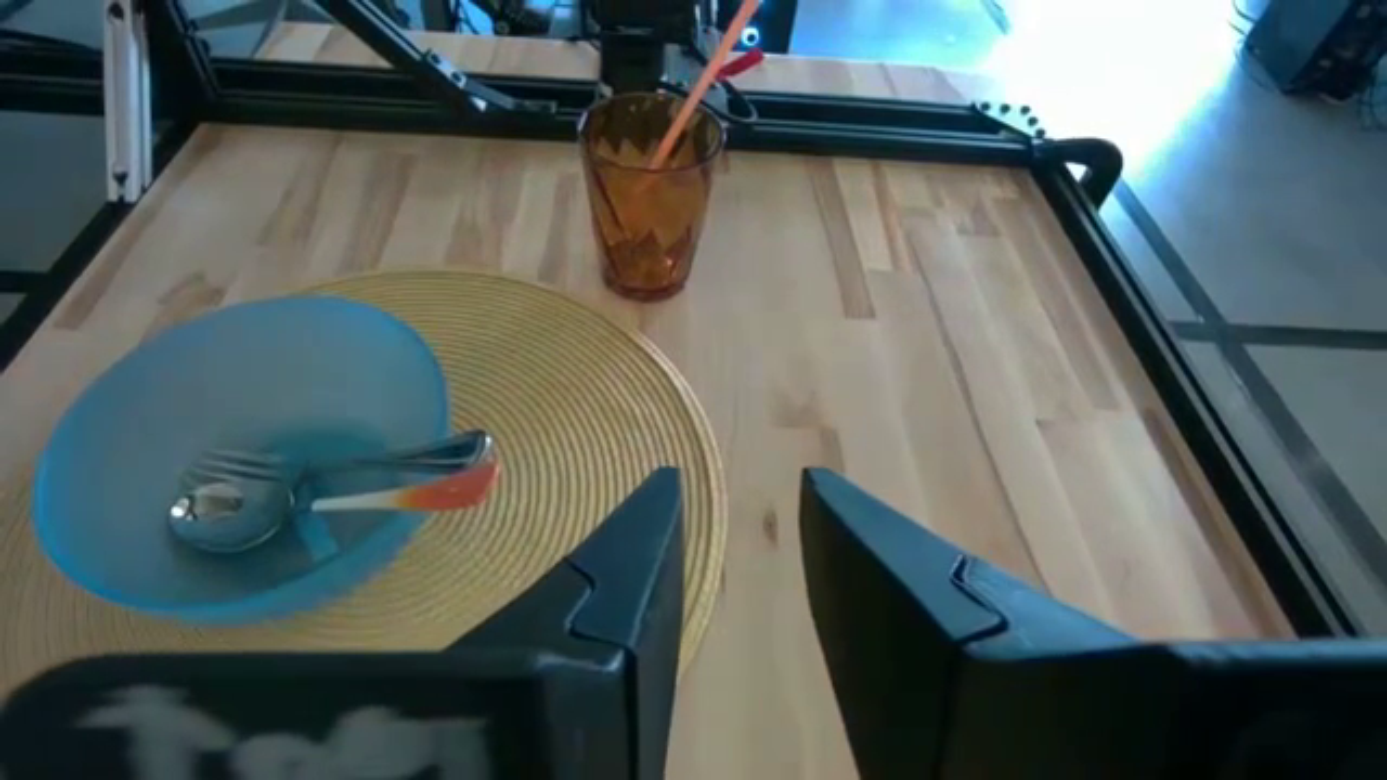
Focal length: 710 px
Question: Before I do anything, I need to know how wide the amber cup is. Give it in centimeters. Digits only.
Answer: 7

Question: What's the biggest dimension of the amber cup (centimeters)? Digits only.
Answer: 13

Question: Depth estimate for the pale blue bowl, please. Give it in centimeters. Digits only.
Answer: 38

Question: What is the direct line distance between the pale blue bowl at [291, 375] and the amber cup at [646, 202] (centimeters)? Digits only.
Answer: 22

